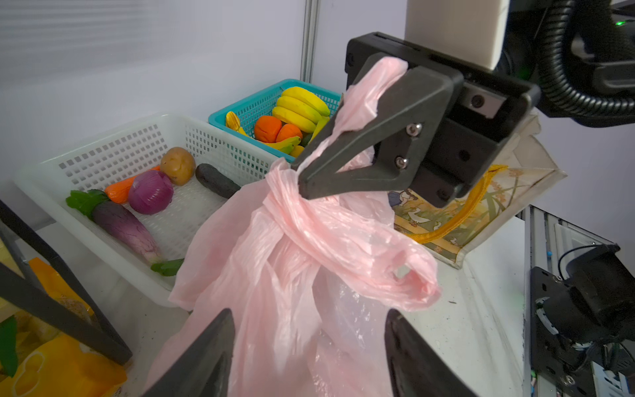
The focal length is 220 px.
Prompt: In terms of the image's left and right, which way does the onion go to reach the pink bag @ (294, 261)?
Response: right

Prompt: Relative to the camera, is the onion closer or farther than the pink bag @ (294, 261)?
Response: farther

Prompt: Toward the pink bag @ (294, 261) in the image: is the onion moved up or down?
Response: down

